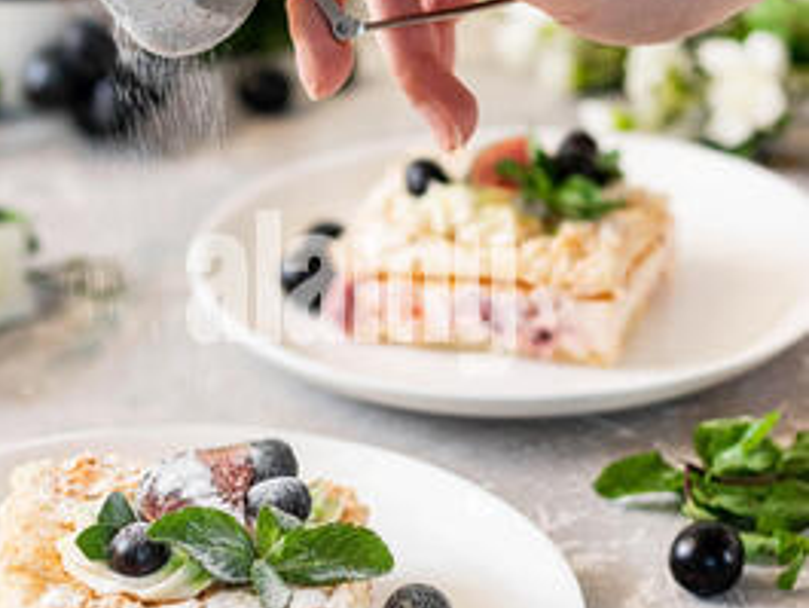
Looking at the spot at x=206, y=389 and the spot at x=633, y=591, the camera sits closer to the spot at x=633, y=591.
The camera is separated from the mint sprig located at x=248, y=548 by 0.66 m.
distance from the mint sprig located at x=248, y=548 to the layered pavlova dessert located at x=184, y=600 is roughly 0.02 m
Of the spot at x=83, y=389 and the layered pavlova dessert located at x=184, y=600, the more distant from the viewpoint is the spot at x=83, y=389.
